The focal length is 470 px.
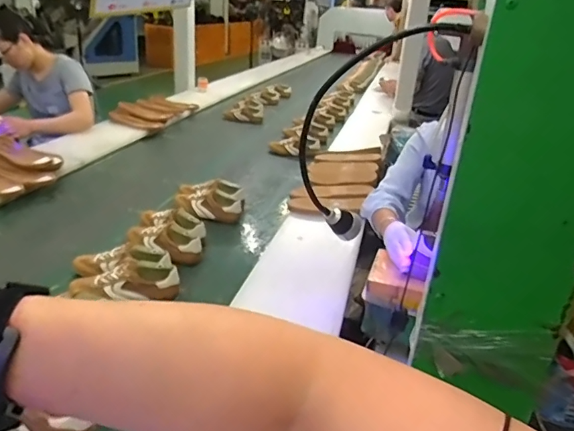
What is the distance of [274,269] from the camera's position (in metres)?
1.287

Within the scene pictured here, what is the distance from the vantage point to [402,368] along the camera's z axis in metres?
0.245

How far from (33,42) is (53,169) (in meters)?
0.851

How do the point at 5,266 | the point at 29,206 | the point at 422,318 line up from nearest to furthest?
the point at 422,318, the point at 5,266, the point at 29,206

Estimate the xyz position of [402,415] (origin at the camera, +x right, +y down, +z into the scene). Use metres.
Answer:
(0.052, 0.090, 0.210)

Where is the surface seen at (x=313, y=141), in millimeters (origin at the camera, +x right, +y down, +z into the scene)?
(129, -363, 2267)

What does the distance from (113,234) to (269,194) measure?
2.262 ft

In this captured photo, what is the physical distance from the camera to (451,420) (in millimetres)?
207

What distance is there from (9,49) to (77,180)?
2.822ft

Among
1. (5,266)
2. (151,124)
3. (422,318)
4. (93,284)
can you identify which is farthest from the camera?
(151,124)

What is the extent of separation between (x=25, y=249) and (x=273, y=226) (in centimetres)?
72.6

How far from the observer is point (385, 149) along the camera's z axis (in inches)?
80.79

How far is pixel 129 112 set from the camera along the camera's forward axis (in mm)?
2388

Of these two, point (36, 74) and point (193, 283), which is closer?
point (193, 283)

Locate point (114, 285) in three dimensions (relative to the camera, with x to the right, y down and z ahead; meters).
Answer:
(-0.393, 0.159, 1.081)

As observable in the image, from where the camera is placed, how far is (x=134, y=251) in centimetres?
116.4

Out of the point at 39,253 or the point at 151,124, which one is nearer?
the point at 39,253

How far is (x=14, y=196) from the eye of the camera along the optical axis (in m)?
1.528

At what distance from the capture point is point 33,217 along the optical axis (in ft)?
4.905

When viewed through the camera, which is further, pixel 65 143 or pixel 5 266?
pixel 65 143

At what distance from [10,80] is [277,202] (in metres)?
1.479

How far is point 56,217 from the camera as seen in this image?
1.519 meters

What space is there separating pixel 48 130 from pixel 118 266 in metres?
1.320
